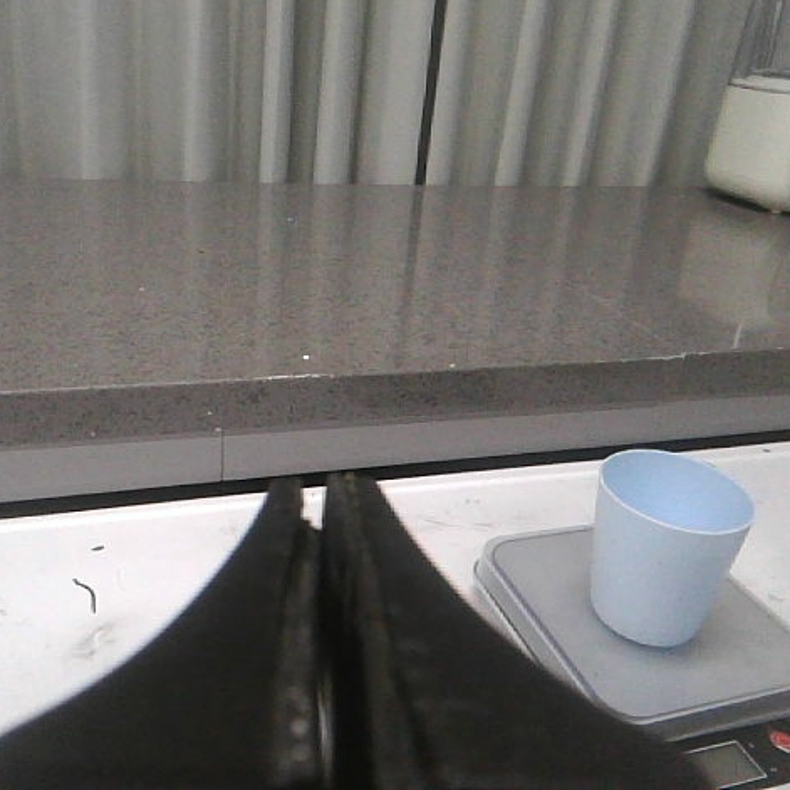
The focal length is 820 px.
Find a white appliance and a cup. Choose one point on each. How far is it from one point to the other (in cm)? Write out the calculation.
White appliance: pixel (787, 143), depth ≈ 115.2 cm
Cup: pixel (641, 589), depth ≈ 41.8 cm
Difference in the image plane ≈ 62.9 cm
Depth difference = 115.2 − 41.8 = 73.4 cm
Total distance = √(difference in the image plane² + depth difference²) = √(62.9² + 73.4²) = 96.7 cm
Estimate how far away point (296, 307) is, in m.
0.71
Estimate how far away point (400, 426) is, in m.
0.63
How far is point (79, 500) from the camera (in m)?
0.58
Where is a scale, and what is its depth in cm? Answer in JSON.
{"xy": [738, 696], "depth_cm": 41.2}
